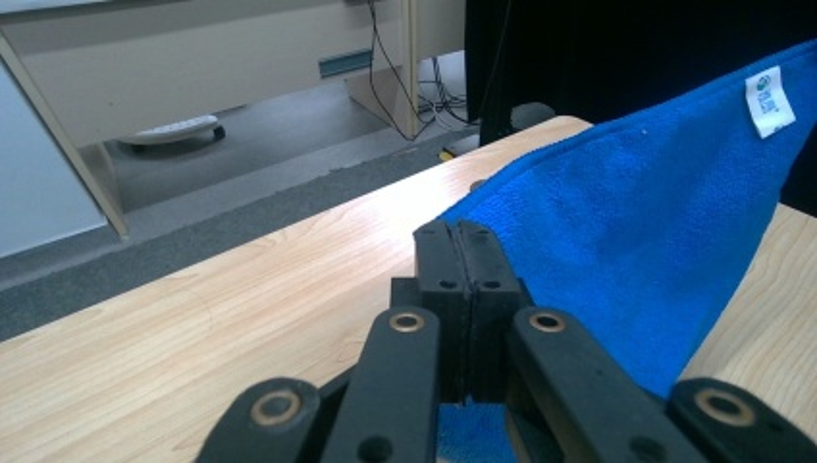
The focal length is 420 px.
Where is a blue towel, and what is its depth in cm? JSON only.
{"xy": [606, 215], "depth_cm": 19.7}
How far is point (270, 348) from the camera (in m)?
0.350
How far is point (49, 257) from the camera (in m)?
1.261
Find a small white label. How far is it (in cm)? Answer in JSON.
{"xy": [769, 108], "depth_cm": 22.2}
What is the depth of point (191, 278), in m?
0.412
